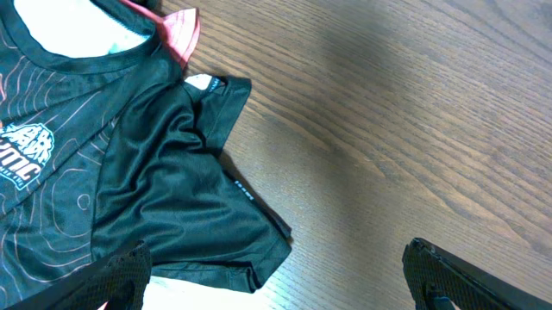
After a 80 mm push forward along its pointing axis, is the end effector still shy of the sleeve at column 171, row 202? yes
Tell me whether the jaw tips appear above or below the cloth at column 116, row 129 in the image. below
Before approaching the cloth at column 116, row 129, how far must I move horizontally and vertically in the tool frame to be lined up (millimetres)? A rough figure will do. 152 mm left, 21 mm down
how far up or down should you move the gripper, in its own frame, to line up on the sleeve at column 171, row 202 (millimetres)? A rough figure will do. 89 mm down
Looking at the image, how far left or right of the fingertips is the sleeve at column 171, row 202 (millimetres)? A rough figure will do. 103 mm left
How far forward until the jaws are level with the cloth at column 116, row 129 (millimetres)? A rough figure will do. approx. 174 mm
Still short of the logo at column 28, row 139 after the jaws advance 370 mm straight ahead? no
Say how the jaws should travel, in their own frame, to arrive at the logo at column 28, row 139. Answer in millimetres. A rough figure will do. 238 mm left, 30 mm down, 172 mm forward
